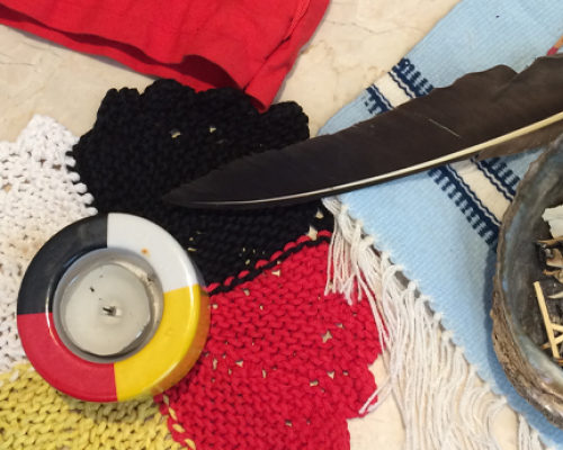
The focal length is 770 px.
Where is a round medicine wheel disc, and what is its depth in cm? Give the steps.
Location: (148, 357)
Edges: (17, 309), (208, 316)
Apparent span = sqrt((208 - 17)^2 + (316 - 309)^2) = 191 px
Actual span ≈ 7.0 cm
Distance from the camera = focal length * actual span / apparent span = 770 * 7.0 / 191 = 28.2 cm
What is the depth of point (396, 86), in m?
0.331
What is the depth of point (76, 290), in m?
0.292
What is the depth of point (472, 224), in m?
0.318
